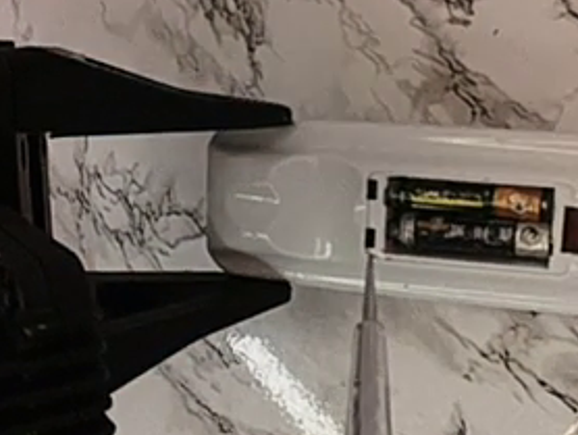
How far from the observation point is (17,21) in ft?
1.277

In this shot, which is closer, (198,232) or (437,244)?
(437,244)

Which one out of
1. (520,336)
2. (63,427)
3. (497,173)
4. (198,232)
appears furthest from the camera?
(198,232)

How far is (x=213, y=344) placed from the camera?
289 mm

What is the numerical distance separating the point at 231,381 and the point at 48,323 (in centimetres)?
19.0

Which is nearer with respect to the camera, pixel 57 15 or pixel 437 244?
pixel 437 244

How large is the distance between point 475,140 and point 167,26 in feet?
0.608

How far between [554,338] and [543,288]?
0.044 meters

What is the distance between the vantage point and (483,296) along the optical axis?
7.45 inches

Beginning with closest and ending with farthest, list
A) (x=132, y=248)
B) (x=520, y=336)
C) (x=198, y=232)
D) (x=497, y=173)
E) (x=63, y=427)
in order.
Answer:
1. (x=63, y=427)
2. (x=497, y=173)
3. (x=520, y=336)
4. (x=198, y=232)
5. (x=132, y=248)

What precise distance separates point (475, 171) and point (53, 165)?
0.790 feet

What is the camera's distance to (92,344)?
0.105 metres

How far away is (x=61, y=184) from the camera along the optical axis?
1.148 ft

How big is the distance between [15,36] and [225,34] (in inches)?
6.27

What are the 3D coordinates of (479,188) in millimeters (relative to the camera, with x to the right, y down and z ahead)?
(50, -8, 185)

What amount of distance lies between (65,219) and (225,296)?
0.165 metres

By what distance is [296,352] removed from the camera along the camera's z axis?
26.8cm

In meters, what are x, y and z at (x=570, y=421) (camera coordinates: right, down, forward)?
(0.089, 0.066, 0.211)

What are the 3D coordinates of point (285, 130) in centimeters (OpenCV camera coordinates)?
(-0.1, -2.5, 20.7)

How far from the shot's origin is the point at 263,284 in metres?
0.215

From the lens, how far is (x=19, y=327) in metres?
0.098

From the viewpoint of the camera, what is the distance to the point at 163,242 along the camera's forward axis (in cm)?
30.9

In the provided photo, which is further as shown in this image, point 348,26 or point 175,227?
point 175,227
